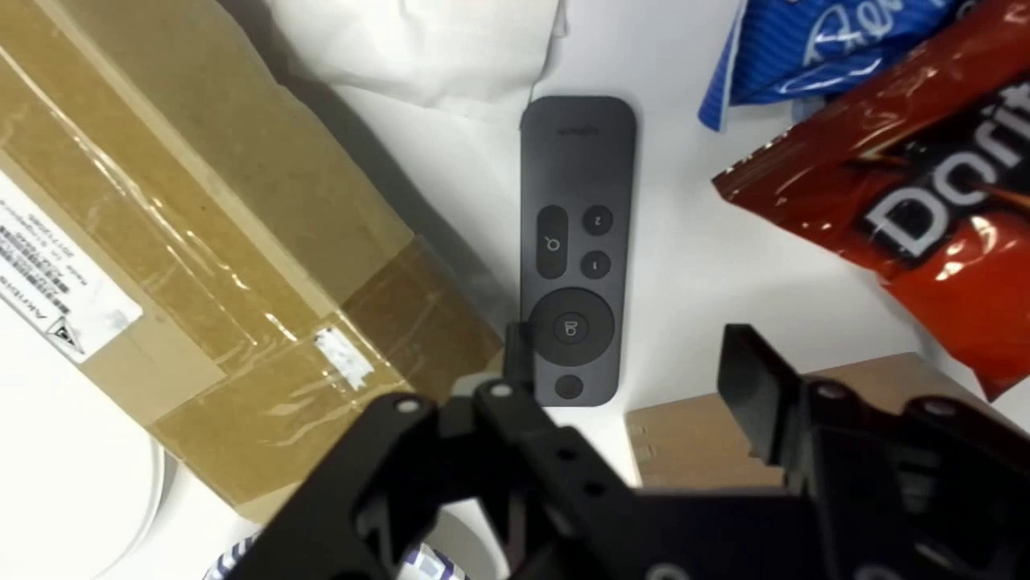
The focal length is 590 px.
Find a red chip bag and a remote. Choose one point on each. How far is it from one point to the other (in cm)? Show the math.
Red chip bag: at (908, 209), depth ≈ 18.1 cm
Remote: at (578, 165), depth ≈ 24.0 cm
Gap in the image plane ≈ 9.9 cm
Depth gap = 24.0 - 18.1 = 5.9 cm
Straight-line distance = √(gap in the image plane² + depth gap²) = √(9.9² + 5.9²) = 11.5 cm
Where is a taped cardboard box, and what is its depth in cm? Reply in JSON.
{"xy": [265, 194], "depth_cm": 17.8}
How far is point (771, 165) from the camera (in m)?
0.18
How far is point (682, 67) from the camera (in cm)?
23.1
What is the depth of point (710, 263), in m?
0.26
